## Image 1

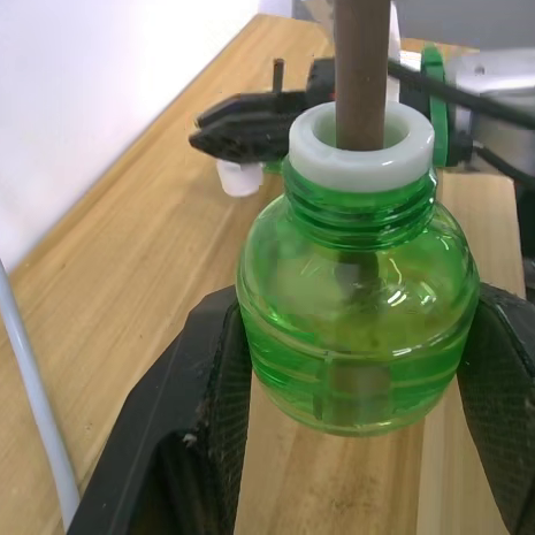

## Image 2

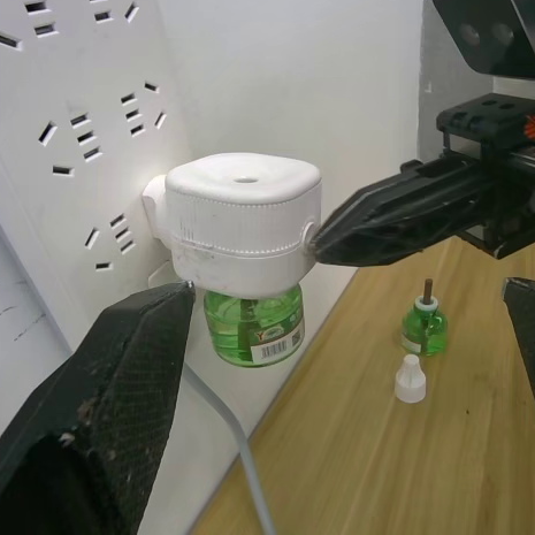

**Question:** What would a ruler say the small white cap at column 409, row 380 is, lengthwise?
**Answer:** 4.2 cm

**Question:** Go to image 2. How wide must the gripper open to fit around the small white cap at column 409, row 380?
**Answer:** 2.4 cm

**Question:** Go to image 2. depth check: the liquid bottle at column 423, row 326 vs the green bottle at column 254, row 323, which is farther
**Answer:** The liquid bottle

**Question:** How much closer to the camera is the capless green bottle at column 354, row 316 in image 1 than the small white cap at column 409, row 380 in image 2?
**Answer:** 30.2 cm

